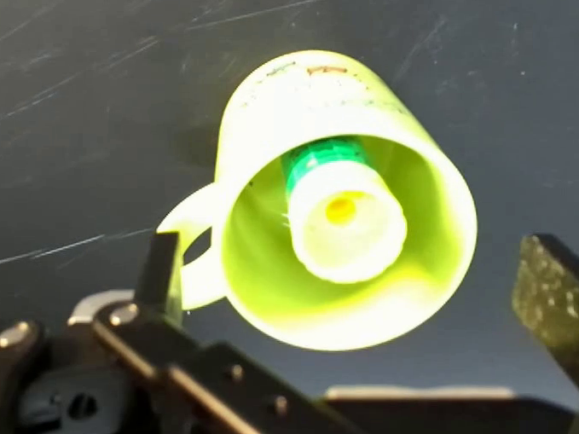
Operator: Give me the depth of the mug located at (314, 100). I need it in millimeters.
Robot: 207 millimeters
Operator: What's the depth of the spot at (319, 285) in this frame, in millimeters?
Robot: 237 millimeters
Operator: What's the camera depth reading for the spot at (122, 392), in millimeters?
Robot: 115 millimeters
Operator: need distance the mug located at (314, 100) to the spot at (319, 285)
I need it in millimeters.
Robot: 71 millimeters
Operator: Distance of the spot at (208, 65) relative to the spot at (94, 393), in millimeters?
Robot: 183 millimeters
Operator: How far into the scene is the spot at (531, 417), counting from the camera, in millimeters?
Robot: 98 millimeters
Operator: From the camera, how far is the spot at (141, 104), in millimeters?
Robot: 273 millimeters
